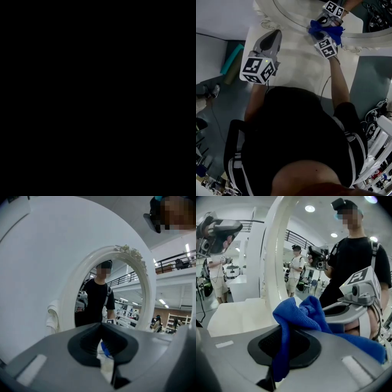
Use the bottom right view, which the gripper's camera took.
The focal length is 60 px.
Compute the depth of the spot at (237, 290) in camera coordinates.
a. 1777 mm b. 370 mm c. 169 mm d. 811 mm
d
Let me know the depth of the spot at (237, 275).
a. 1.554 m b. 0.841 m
a
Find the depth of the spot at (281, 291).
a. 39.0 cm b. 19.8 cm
b
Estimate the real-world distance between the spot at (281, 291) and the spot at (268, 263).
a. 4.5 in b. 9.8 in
a
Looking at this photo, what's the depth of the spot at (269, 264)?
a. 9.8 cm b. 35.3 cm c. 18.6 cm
c
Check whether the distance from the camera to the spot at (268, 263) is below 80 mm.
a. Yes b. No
b
